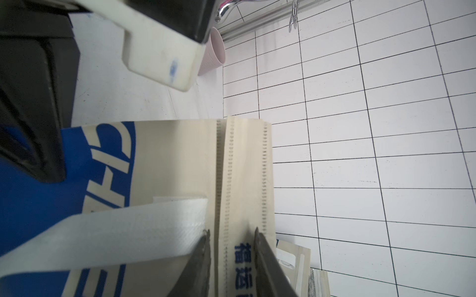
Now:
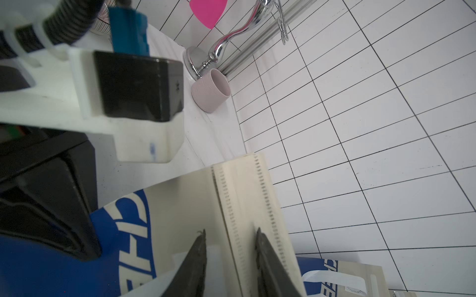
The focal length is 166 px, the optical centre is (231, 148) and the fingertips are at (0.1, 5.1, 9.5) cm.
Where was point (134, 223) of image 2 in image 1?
[113, 155]
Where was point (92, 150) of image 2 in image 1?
[77, 54]
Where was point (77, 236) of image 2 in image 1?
[41, 150]
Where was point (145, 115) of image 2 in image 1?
[178, 24]
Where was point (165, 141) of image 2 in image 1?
[191, 66]
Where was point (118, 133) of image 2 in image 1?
[139, 33]
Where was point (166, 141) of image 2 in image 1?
[192, 66]
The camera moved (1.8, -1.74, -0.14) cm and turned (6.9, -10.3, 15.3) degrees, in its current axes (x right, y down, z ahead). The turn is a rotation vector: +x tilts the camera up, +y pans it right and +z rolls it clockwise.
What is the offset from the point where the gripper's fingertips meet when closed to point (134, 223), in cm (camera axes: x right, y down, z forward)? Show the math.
Same point in image 1: (113, 155)
Lens distortion: small, but non-square pixels can throw off triangulation
Estimated depth ≈ 11.6 cm
Right of the camera ≈ -6.8 cm
Down from the camera ≈ 4.9 cm
Offset = (right, down, depth) - fingertips = (-6.8, 4.9, 11.6) - (0.1, 5.1, 9.5) = (-6.9, -0.2, 2.1) cm
Would the fingertips close on that exact spot? no
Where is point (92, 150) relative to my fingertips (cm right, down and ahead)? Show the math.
Same point in image 1: (77, 54)
Lens distortion: small, but non-square pixels can throw off triangulation
Estimated depth ≈ 12.7 cm
Right of the camera = (x - centre x) · depth / focal length = (92 - 231) · 12.7 / 166 = -10.6 cm
Down from the camera = (y - centre y) · depth / focal length = (150 - 148) · 12.7 / 166 = 0.2 cm
Offset = (right, down, depth) - fingertips = (-10.6, 0.2, 12.7) - (0.1, 5.1, 9.5) = (-10.7, -4.9, 3.2) cm
Would the fingertips close on that exact spot? no
